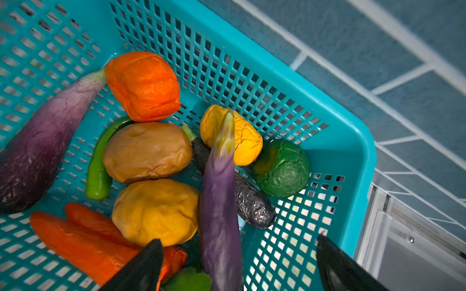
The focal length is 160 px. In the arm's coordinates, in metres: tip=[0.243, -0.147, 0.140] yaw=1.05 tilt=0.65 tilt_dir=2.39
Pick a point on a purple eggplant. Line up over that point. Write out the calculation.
Purple eggplant: pixel (219, 228)
Going straight down, the gripper lands at: (223, 219)
Offset right in the image ≈ -0.004 m
Offset up in the image ≈ -0.008 m
Image right, in the arm's axes = (cos(yaw), sin(yaw)) = (cos(1.05), sin(1.05)) = (0.498, 0.867)
Image up, in the arm's axes = (-sin(yaw), cos(yaw)) = (-0.867, 0.498)
Move = offset right × image right + offset up × image up = -0.004 × (0.498, 0.867) + (-0.008) × (-0.867, 0.498) = (0.005, -0.007) m
Goal = tip + move = (0.243, -0.147) + (0.005, -0.007) = (0.248, -0.154) m
Length of the move = √(0.005² + (-0.007)²) = 0.009 m
Lined up already (within 0.02 m)? 0.009 < 0.02, so yes
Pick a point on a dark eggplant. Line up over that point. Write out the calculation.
Dark eggplant: pixel (254, 207)
Going straight down, the gripper lands at: (223, 219)
Offset right in the image ≈ 0.038 m
Offset up in the image ≈ 0.006 m
Image right, in the arm's axes = (cos(yaw), sin(yaw)) = (cos(1.05), sin(1.05)) = (0.498, 0.867)
Image up, in the arm's axes = (-sin(yaw), cos(yaw)) = (-0.867, 0.498)
Move = offset right × image right + offset up × image up = 0.038 × (0.498, 0.867) + 0.006 × (-0.867, 0.498) = (0.014, 0.036) m
Goal = tip + move = (0.243, -0.147) + (0.014, 0.036) = (0.257, -0.111) m
Length of the move = √(0.014² + 0.036²) = 0.039 m
Lined up already (within 0.02 m)? 0.039 ≥ 0.02, so no
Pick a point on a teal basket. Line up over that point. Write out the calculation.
Teal basket: pixel (60, 38)
Going straight down, the gripper lands at: (223, 219)
Offset right in the image ≈ -0.170 m
Offset up in the image ≈ 0.173 m
Image right, in the arm's axes = (cos(yaw), sin(yaw)) = (cos(1.05), sin(1.05)) = (0.498, 0.867)
Image up, in the arm's axes = (-sin(yaw), cos(yaw)) = (-0.867, 0.498)
Move = offset right × image right + offset up × image up = -0.170 × (0.498, 0.867) + 0.173 × (-0.867, 0.498) = (-0.235, -0.061) m
Goal = tip + move = (0.243, -0.147) + (-0.235, -0.061) = (0.008, -0.208) m
Length of the move = √((-0.235)² + (-0.061)²) = 0.243 m
Lined up already (within 0.02 m)? 0.243 ≥ 0.02, so no
